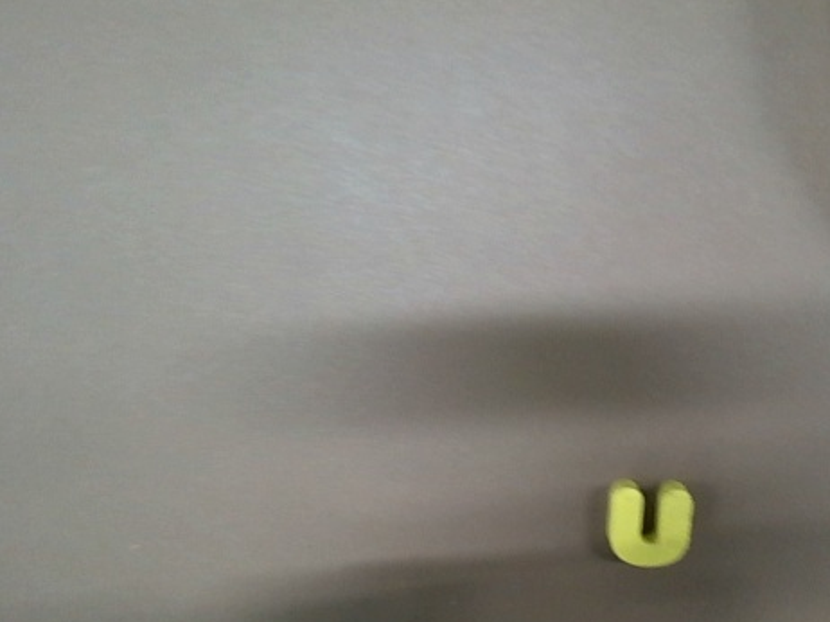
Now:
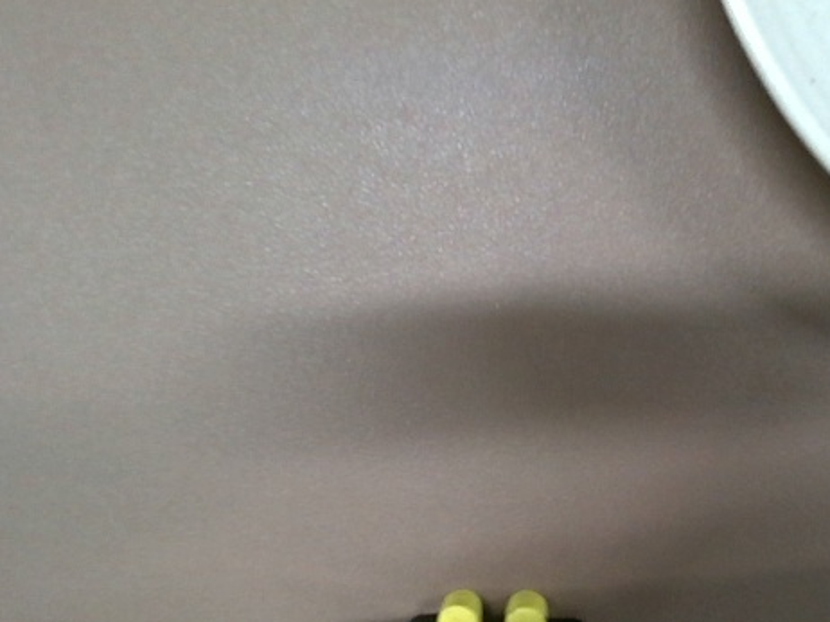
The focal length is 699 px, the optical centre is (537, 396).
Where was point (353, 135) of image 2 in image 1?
[602, 134]
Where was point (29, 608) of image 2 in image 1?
[311, 480]
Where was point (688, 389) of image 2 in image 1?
[823, 335]
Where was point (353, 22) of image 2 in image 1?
[611, 52]
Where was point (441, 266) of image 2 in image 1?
[655, 235]
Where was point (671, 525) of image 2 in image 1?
[801, 436]
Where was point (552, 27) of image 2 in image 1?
[753, 67]
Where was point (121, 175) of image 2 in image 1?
[425, 151]
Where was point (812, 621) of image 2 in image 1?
out of view
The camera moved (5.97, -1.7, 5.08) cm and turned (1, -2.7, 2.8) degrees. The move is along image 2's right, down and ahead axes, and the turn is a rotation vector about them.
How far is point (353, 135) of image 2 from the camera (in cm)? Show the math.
Same point in image 1: (602, 134)
Lens distortion: small
Without the rotation = (602, 134) rotated by (-1, 2.7, -2.8) degrees = (622, 143)
Parallax in x = 622 - 353 = 269 px
Pixels from centre = 622 - 537 = 85 px
Depth = (focal length * move right - pixels from centre * move ahead) / parallax = (699 * 5.97 - 85 * 5.08) / 269 = (4173.03 - 431.8) / 269 = 3741.23 / 269 = 13.9 cm
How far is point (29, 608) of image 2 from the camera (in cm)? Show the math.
Same point in image 1: (311, 480)
Lens distortion: small
Without the rotation = (311, 480) rotated by (-1, 2.7, -2.8) degrees = (351, 501)
Parallax in x = 351 - 29 = 322 px
Pixels from centre = 351 - 537 = -186 px
Depth = (focal length * move right - pixels from centre * move ahead) / parallax = (699 * 5.97 - (-186) * 5.08) / 322 = (4173.03 - (-944.88)) / 322 = 5117.91 / 322 = 15.9 cm
